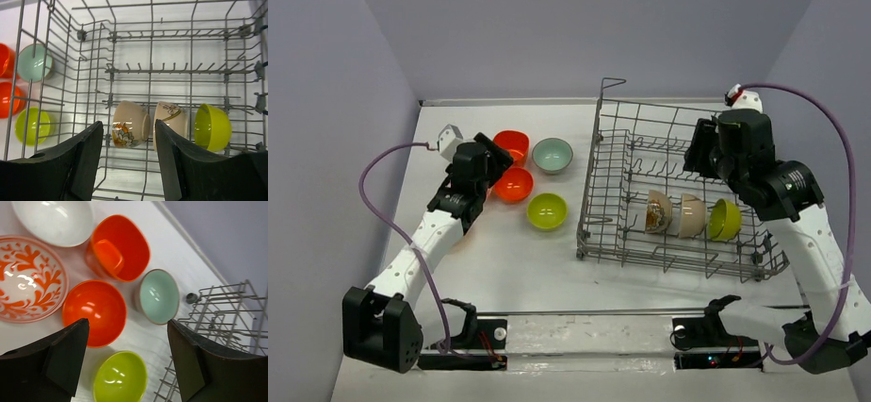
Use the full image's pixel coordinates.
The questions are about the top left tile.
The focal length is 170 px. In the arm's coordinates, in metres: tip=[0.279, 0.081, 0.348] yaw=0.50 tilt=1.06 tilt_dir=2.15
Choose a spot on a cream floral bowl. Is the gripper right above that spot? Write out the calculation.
Cream floral bowl: pixel (125, 121)
Where the gripper would land: (149, 128)
Offset right in the image ≈ -0.044 m
Offset up in the image ≈ 0.015 m
Image right, in the arm's axes = (cos(yaw), sin(yaw)) = (cos(0.50), sin(0.50)) = (0.878, 0.479)
Image up, in the arm's axes = (-sin(yaw), cos(yaw)) = (-0.479, 0.878)
Move = offset right × image right + offset up × image up = -0.044 × (0.878, 0.479) + 0.015 × (-0.479, 0.878) = (-0.046, -0.008) m
New position = tip + move = (0.279, 0.081) + (-0.046, -0.008) = (0.233, 0.073) m
Length of the move = √((-0.046)² + (-0.008)²) = 0.047 m
Lined up (within 0.02 m)? 0.047 ≥ 0.02, so no
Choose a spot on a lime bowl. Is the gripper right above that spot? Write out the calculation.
Lime bowl: pixel (211, 126)
Where the gripper would land: (149, 128)
Offset right in the image ≈ 0.124 m
Offset up in the image ≈ 0.001 m
Image right, in the arm's axes = (cos(yaw), sin(yaw)) = (cos(0.50), sin(0.50)) = (0.878, 0.479)
Image up, in the arm's axes = (-sin(yaw), cos(yaw)) = (-0.479, 0.878)
Move = offset right × image right + offset up × image up = 0.124 × (0.878, 0.479) + 0.001 × (-0.479, 0.878) = (0.108, 0.060) m
New position = tip + move = (0.279, 0.081) + (0.108, 0.060) = (0.387, 0.141) m
Length of the move = √(0.108² + 0.060²) = 0.124 m
Lined up (within 0.02 m)? 0.124 ≥ 0.02, so no
